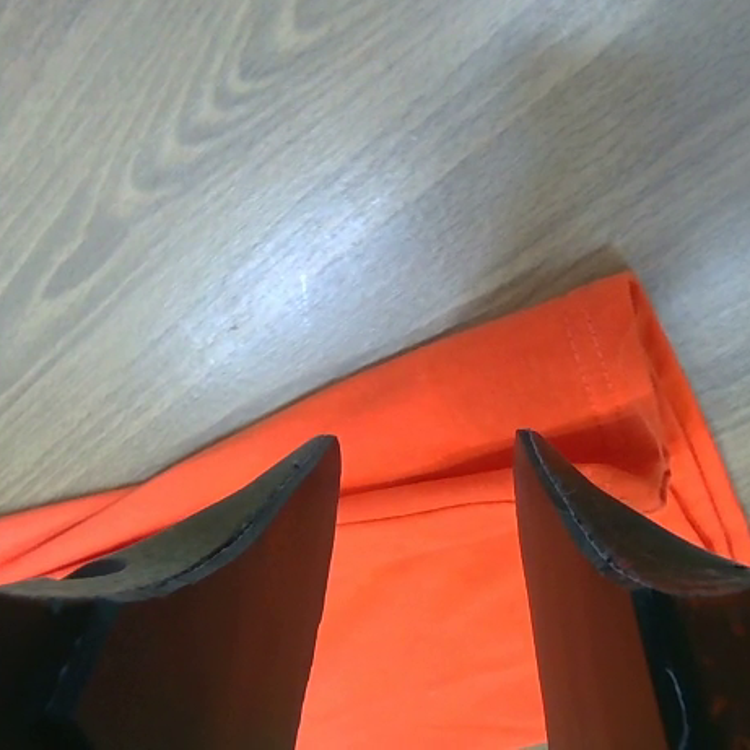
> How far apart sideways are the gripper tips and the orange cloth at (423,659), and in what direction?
0.4 cm left
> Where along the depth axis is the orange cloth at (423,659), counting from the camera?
25.9 cm
